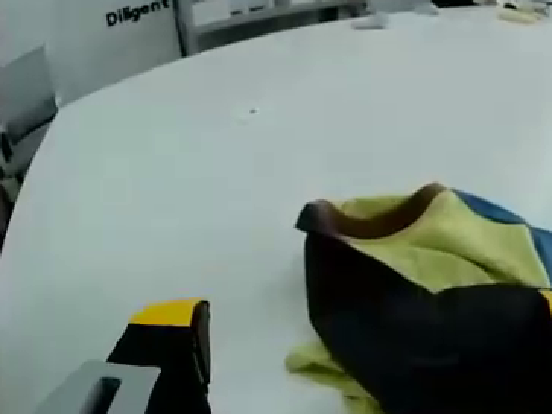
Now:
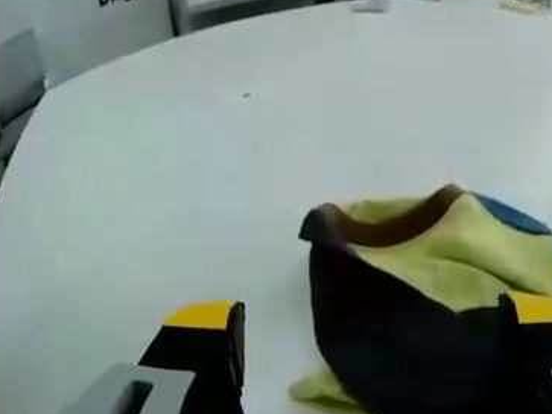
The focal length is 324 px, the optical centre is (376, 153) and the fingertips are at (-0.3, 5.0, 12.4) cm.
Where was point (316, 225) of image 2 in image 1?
[311, 217]
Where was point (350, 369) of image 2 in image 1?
[337, 339]
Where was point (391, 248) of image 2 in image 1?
[380, 240]
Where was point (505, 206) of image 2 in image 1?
[483, 201]
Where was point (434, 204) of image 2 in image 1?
[416, 201]
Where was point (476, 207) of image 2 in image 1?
[455, 202]
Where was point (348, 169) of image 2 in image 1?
[345, 173]
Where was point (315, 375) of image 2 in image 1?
[307, 347]
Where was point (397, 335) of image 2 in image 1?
[384, 314]
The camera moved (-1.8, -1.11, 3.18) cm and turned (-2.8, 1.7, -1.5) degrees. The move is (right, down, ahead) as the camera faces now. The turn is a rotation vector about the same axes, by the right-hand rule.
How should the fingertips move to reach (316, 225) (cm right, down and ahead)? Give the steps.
Same point in image 1: (311, 217)
Lens distortion: small
Without the rotation = (311, 217) rotated by (2.8, -1.7, 1.5) degrees = (300, 199)
Parallax in y = 199 - 225 = -26 px
Pixels from centre = 199 - 153 = 46 px
Depth = (focal length × move down - pixels from centre × move ahead) / parallax = (324 × (-1.11) - 46 × 3.18) / (-26) = (-359.64 - 146.28) / (-26) = -505.92 / (-26) = 19.5 cm
Right of the camera ≈ -3.7 cm
Down from the camera ≈ 4.5 cm
Offset = (right, down, depth) - fingertips = (-3.7, 4.5, 19.5) - (-0.3, 5.0, 12.4) = (-3.4, -0.5, 7.1) cm
If I closed now, would that point be between the fingertips? no
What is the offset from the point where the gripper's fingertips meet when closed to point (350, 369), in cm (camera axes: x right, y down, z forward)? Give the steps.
Same point in image 1: (337, 339)
Lens distortion: too large to triangulate
Estimated depth ≈ 14.2 cm
Right of the camera ≈ -1.4 cm
Down from the camera ≈ 11.3 cm
Offset = (right, down, depth) - fingertips = (-1.4, 11.3, 14.2) - (-0.3, 5.0, 12.4) = (-1.1, 6.3, 1.8) cm
If I closed now, would that point be between the fingertips? no
